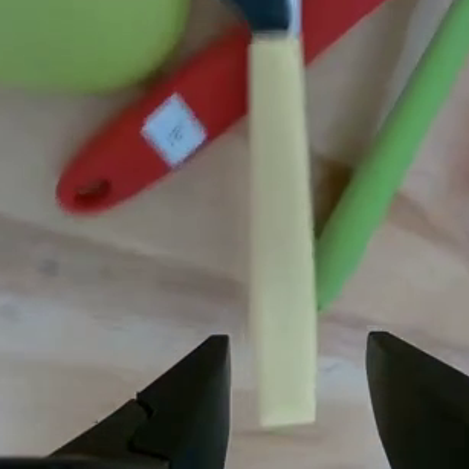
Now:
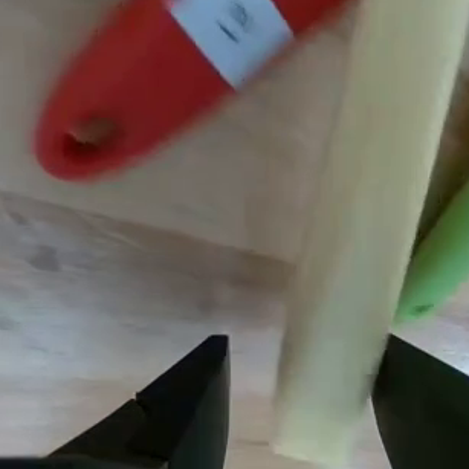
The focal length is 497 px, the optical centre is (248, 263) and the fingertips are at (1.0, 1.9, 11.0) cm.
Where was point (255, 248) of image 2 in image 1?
[194, 263]
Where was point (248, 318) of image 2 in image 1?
[189, 316]
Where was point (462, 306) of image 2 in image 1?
[345, 313]
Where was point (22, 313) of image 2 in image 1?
[27, 308]
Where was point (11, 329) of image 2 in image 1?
[18, 319]
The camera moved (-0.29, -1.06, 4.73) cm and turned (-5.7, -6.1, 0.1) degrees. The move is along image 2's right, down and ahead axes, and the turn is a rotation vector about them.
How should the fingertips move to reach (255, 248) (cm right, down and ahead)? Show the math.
In image 1: (194, 263)
Lens distortion: small
Without the rotation = (194, 263) rotated by (5.7, 6.1, -0.1) degrees = (247, 214)
Shift in y = 214 - 248 = -34 px
Pixels from centre = 214 - 263 = -49 px
Depth = (focal length × move down - pixels from centre × move ahead) / shift = (497 × (-1.06) - (-49) × 4.73) / (-34) = (-526.82 - (-231.77)) / (-34) = -295.05 / (-34) = 8.7 cm
Right of the camera = (x - centre x) × depth / focal length = (255 - 248) × 8.7 / 497 = 0.1 cm
Down from the camera = (y - centre y) × depth / focal length = (248 - 263) × 8.7 / 497 = -0.3 cm
Offset = (right, down, depth) - fingertips = (0.1, -0.3, 8.7) - (1.0, 1.9, 11.0) = (-0.9, -2.2, -2.3) cm
Would closing now pinch that exact spot? no
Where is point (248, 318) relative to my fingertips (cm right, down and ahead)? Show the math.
In image 1: (189, 316)
Lens distortion: small
Without the rotation = (189, 316) rotated by (5.7, 6.1, -0.1) degrees = (242, 266)
Shift in y = 266 - 318 = -52 px
Pixels from centre = 266 - 263 = 3 px
Depth = (focal length × move down - pixels from centre × move ahead) / shift = (497 × (-1.06) - 3 × 4.73) / (-52) = (-526.82 - 14.19) / (-52) = -541.01 / (-52) = 10.4 cm
Right of the camera = (x - centre x) × depth / focal length = (248 - 248) × 10.4 / 497 = 0.0 cm
Down from the camera = (y - centre y) × depth / focal length = (318 - 263) × 10.4 / 497 = 1.2 cm
Offset = (right, down, depth) - fingertips = (0.0, 1.2, 10.4) - (1.0, 1.9, 11.0) = (-1.0, -0.7, -0.6) cm
Would closing now pinch that exact spot? yes
